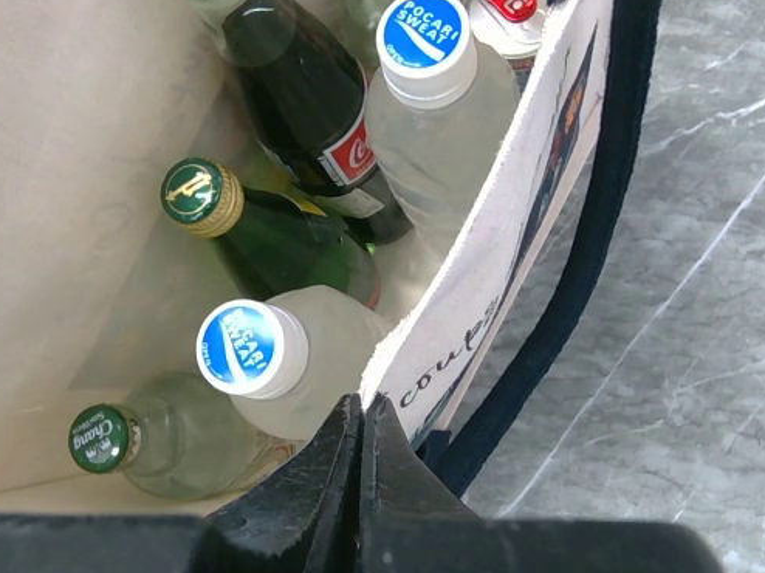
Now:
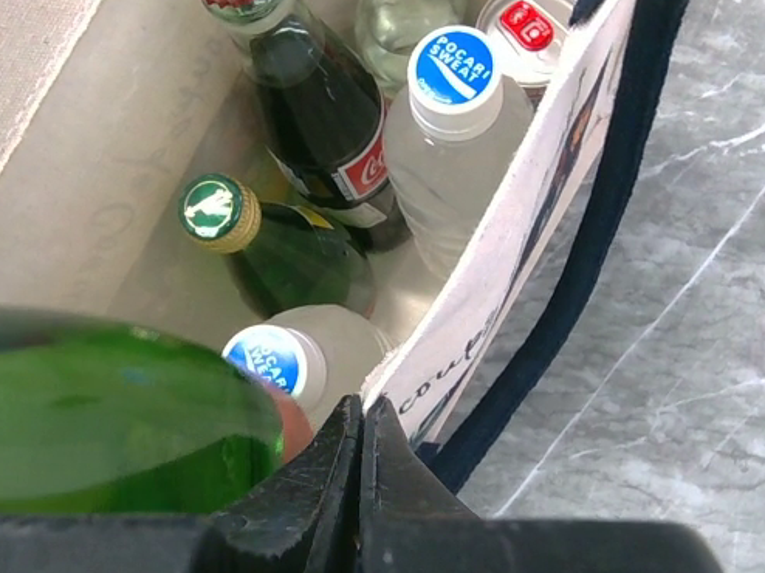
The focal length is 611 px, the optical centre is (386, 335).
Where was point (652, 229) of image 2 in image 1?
[660, 207]
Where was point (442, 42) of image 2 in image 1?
[409, 7]
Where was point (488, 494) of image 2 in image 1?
[501, 485]
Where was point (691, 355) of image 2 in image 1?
[707, 333]
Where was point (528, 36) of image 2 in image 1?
[512, 8]
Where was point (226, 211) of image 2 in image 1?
[206, 193]
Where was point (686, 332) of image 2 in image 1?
[701, 310]
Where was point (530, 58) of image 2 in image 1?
[514, 29]
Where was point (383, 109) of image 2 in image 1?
[365, 88]
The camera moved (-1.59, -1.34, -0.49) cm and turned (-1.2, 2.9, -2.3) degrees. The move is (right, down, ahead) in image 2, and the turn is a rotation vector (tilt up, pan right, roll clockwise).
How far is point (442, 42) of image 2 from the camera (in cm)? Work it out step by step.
Match in image 1: (409, 7)
Lens distortion: small
With the camera's turn undone = (409, 7) rotated by (1.2, -2.9, 2.3) degrees = (392, -9)
Shift in y = -9 - 42 = -51 px
Pixels from centre = -9 - 335 = -344 px
Depth = (focal length * move down - pixels from centre * move ahead) / shift = (611 * (-1.34) - (-344) * (-0.49)) / (-51) = (-818.74 - 168.56) / (-51) = -987.3 / (-51) = 19.4 cm
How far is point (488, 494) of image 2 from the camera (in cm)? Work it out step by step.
Match in image 1: (501, 485)
Lens distortion: small
With the camera's turn undone = (501, 485) rotated by (1.2, -2.9, 2.3) degrees = (463, 474)
Shift in x = 463 - 488 = -25 px
Pixels from centre = 463 - 386 = 77 px
Depth = (focal length * move right - pixels from centre * move ahead) / shift = (611 * (-1.59) - 77 * (-0.49)) / (-25) = (-971.49 - (-37.73)) / (-25) = -933.76 / (-25) = 37.4 cm
